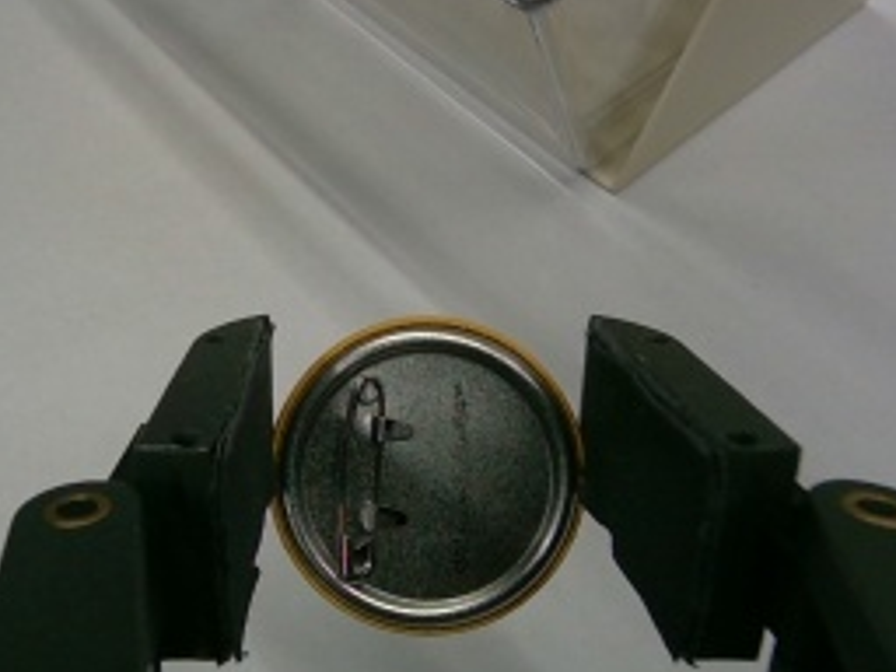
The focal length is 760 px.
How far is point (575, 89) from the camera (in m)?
0.169
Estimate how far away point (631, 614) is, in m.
0.151
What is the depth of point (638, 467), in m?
0.081
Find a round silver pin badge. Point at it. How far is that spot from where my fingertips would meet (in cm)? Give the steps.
Where the fingertips would meet: pixel (423, 369), depth ~ 11.2 cm
Round silver pin badge: pixel (428, 439), depth ~ 8.9 cm
Forward = object depth - fingertip depth = 8.9 - 11.2 = -2.3 cm
Right of the fingertips ~ -0.1 cm
Down from the fingertips ~ 0.7 cm
Straight-line distance = sqrt(forward**2 + right**2 + down**2) = sqrt((-2.3)**2 + (-0.1)**2 + 0.7**2) = 2.4 cm
